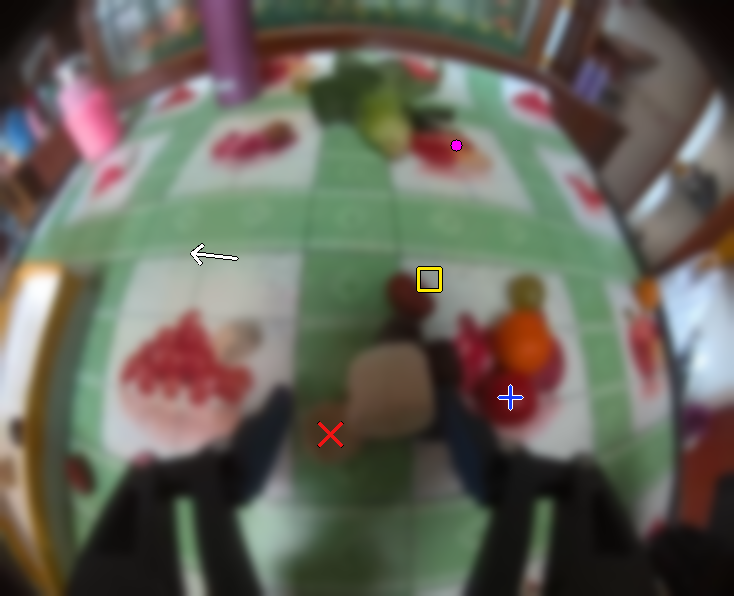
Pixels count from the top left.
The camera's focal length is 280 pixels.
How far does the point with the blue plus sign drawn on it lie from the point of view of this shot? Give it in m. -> 0.119
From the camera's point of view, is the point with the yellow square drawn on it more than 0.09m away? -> Yep.
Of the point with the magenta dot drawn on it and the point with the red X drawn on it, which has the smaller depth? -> point with the red X drawn on it
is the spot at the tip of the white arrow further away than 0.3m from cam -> Nope.
